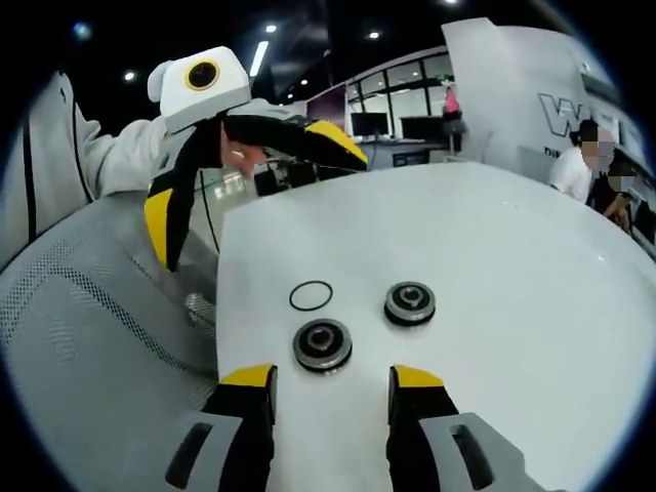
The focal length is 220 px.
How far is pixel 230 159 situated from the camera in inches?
7.46

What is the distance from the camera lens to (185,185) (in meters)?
0.125

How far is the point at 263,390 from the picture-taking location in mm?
81

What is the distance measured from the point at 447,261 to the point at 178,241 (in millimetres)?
260

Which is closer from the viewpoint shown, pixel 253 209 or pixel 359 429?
pixel 359 429

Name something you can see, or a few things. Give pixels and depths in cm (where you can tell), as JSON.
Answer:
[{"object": "thin black rubber ring", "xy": [310, 295]}, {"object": "metal wheel", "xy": [323, 345], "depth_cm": 13.8}]

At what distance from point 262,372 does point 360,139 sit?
2780 mm

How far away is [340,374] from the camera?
0.449 feet

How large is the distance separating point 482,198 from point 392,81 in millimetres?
4026

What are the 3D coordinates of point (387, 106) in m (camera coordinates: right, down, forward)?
(1.086, -2.943, 3.239)

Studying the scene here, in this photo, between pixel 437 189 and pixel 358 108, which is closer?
pixel 437 189

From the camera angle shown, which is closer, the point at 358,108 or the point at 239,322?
the point at 239,322

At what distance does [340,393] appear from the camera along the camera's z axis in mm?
125

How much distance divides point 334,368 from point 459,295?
0.439 ft

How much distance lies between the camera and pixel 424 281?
204 millimetres

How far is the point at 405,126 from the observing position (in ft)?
9.323

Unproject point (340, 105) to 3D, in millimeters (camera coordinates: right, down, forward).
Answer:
(36, -555, 625)

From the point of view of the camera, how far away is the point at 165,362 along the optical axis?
146 millimetres
